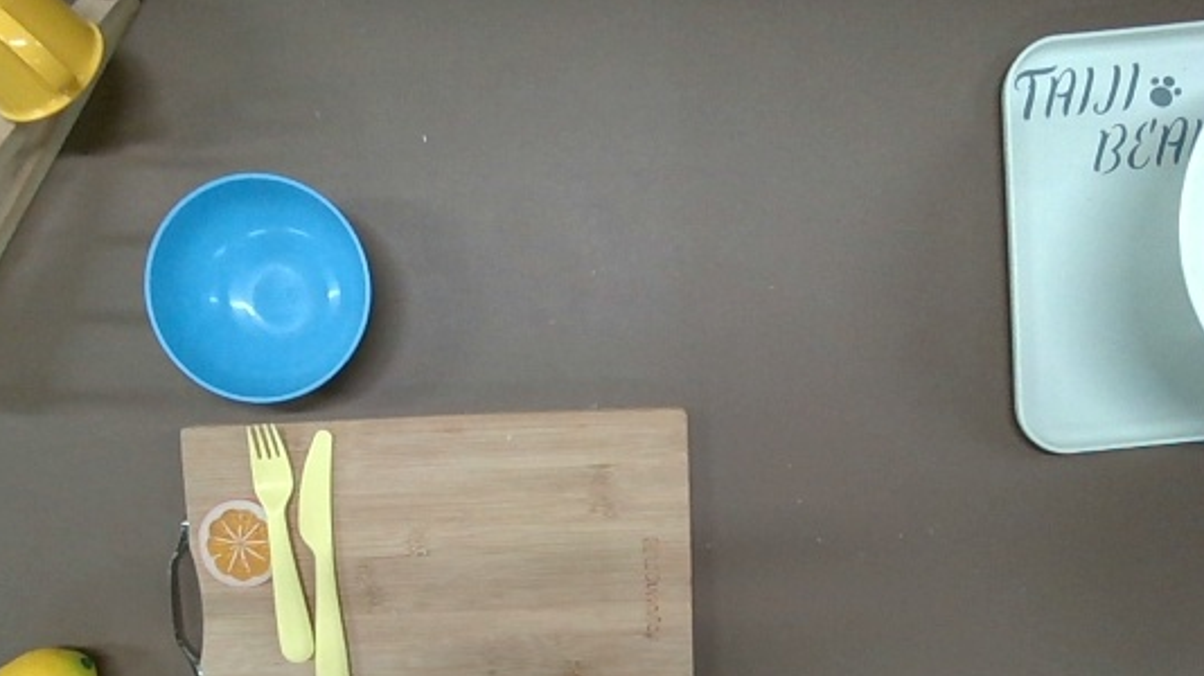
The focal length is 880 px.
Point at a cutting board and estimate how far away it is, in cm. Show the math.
Position in the image: (515, 546)
Endpoints: (201, 601), (688, 583)
Size in the image = √((688 − 201)² + (601 − 583)²) = 487 px
Real size ≈ 32.1 cm
Distance from the camera = focal length × real size / size in the image = 880 × 32.1 / 487 = 58.0 cm
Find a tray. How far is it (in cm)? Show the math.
Position in the image: (1105, 111)
Endpoints: (1138, 27), (1156, 443)
Size in the image = √((1156 − 1138)² + (443 − 27)²) = 416 px
Real size ≈ 26.8 cm
Distance from the camera = focal length × real size / size in the image = 880 × 26.8 / 416 = 56.7 cm
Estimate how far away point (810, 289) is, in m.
0.569
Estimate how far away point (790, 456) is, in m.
0.580
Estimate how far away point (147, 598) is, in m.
0.590
